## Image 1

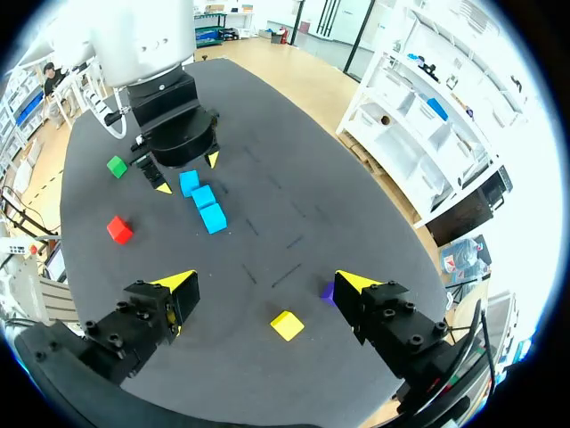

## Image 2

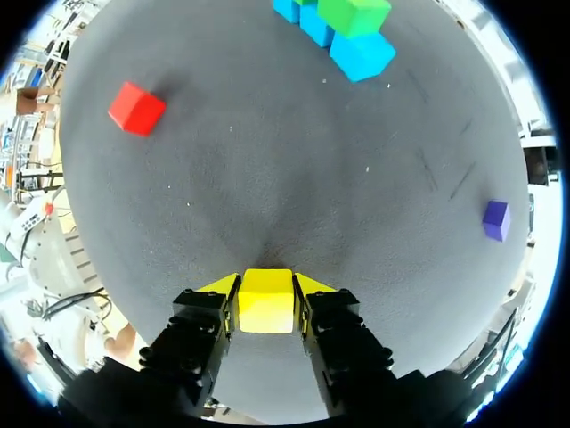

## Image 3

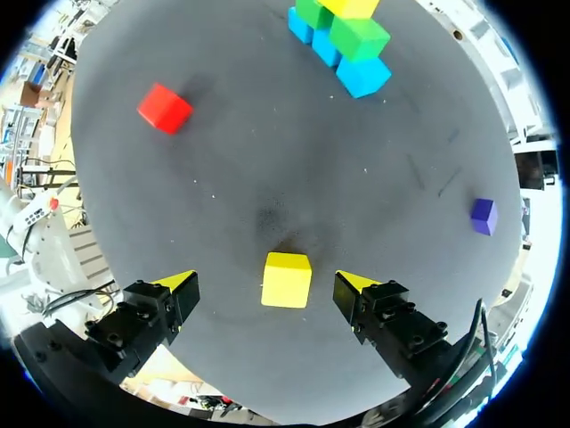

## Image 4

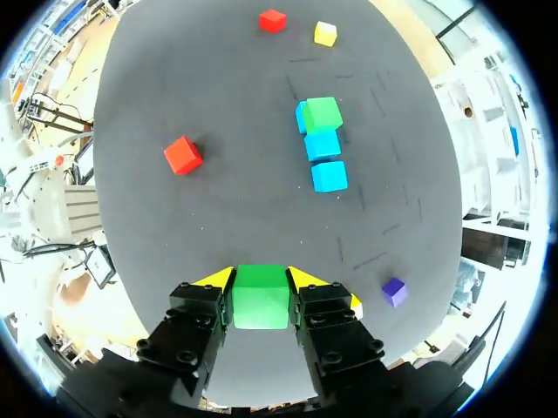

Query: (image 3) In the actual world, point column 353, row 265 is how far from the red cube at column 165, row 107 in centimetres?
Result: Roughly 19.0 centimeters.
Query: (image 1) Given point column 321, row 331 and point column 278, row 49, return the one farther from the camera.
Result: My answer is point column 278, row 49.
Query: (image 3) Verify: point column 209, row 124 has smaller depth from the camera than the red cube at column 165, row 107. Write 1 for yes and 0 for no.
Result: 0
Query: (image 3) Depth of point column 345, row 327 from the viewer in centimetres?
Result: 14.2 centimeters or so.
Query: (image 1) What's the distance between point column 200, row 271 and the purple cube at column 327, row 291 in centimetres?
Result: ~18.9 centimeters
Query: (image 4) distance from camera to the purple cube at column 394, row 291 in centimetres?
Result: Looks like 20.4 centimeters.
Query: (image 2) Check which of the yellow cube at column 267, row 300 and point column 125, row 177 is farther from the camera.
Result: point column 125, row 177
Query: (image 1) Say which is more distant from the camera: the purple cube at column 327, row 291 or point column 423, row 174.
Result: Point column 423, row 174 is further.
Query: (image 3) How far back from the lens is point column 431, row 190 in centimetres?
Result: It's roughly 12.6 centimeters from the lens.
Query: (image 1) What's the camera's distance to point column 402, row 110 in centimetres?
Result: Its depth is about 100.6 centimeters.
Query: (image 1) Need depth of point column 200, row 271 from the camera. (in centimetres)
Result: Somewhere near 24.7 centimeters.
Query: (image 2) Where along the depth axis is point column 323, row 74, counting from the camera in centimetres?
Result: It's about 10.1 centimeters away.
